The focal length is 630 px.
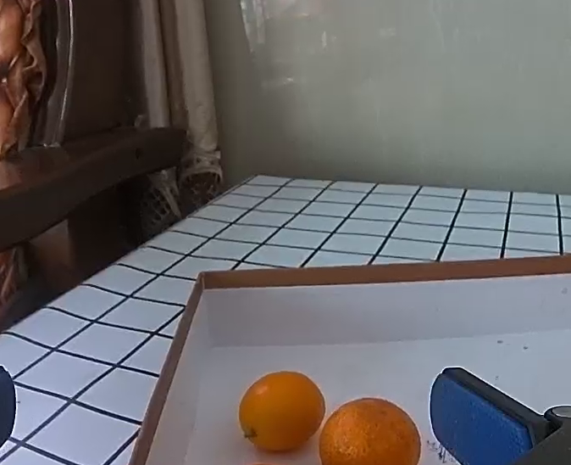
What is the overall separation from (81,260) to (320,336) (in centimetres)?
33.3

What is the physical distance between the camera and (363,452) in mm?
230

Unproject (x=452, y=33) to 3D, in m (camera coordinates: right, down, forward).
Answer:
(0.182, -0.211, 0.644)

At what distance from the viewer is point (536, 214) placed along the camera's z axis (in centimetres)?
55.9

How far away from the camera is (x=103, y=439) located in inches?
11.17

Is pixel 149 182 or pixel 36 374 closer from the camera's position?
pixel 36 374

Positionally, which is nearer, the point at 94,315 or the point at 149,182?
the point at 94,315

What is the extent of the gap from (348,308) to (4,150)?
42.5cm

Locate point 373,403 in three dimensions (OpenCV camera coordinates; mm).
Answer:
(36, 68, 246)

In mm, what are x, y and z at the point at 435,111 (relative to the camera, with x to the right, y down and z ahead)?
(166, -131, 677)

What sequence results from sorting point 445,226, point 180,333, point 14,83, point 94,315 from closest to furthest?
point 180,333 < point 94,315 < point 445,226 < point 14,83

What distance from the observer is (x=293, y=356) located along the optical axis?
347 millimetres

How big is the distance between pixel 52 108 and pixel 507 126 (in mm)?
479

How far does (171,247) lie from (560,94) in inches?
16.83

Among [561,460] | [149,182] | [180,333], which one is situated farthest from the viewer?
[149,182]

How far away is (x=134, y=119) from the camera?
735mm

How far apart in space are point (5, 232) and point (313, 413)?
313 millimetres

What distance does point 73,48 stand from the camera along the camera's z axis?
1.981 feet

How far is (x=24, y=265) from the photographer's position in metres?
0.62

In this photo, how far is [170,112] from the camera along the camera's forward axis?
74.2 centimetres

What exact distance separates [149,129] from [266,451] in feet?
1.57

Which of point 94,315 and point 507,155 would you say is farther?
point 507,155

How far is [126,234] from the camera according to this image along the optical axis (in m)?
0.67
